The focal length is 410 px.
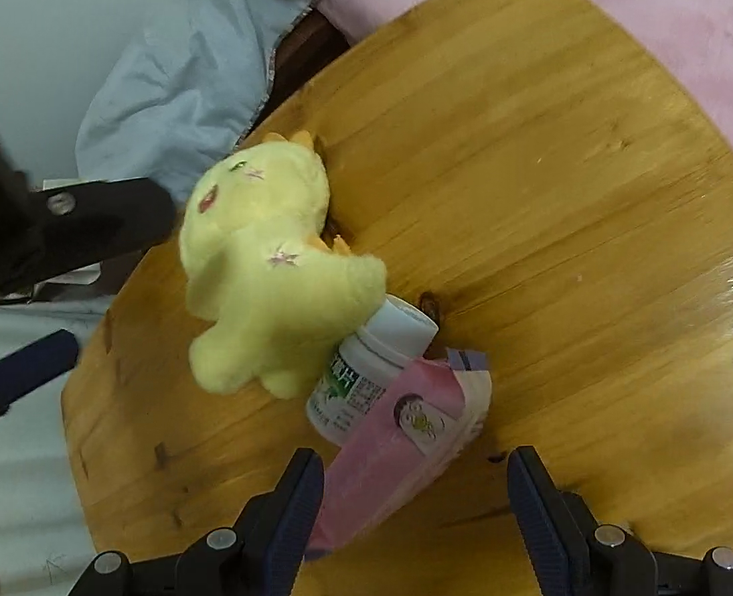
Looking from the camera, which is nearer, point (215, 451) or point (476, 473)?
point (476, 473)

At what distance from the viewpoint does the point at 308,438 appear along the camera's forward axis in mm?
185

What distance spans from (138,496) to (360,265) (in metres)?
0.301

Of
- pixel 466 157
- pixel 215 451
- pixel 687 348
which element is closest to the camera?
pixel 687 348

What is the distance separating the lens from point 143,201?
0.084 m

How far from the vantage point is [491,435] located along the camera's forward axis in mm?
140

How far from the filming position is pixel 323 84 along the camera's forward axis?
217 millimetres

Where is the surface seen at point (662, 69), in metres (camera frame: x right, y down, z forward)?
(0.115, -0.100, 0.118)

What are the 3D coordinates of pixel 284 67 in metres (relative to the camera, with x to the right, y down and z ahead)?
(-0.130, -0.345, 0.543)

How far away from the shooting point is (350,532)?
0.398ft

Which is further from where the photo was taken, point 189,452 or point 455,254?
point 189,452

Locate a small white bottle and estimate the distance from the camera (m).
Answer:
(367, 376), 0.136 m

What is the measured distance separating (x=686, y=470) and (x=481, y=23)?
0.698 ft

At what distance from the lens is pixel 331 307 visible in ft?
0.446

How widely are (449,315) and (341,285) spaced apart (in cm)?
4.6

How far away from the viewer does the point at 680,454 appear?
3.97 inches

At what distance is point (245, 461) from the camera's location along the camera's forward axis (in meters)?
0.209

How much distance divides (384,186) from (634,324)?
0.118 metres
